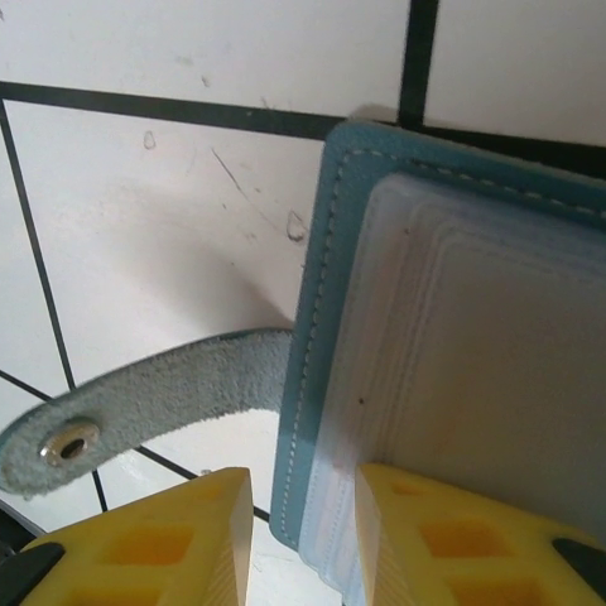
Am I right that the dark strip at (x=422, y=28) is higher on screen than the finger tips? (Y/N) Y
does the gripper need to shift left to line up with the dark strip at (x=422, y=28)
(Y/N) N
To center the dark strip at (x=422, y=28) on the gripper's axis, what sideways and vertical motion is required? 1.5 centimeters right; 7.6 centimeters up
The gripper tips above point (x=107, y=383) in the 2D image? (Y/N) N
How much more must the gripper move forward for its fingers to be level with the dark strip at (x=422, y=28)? 0.6 centimeters
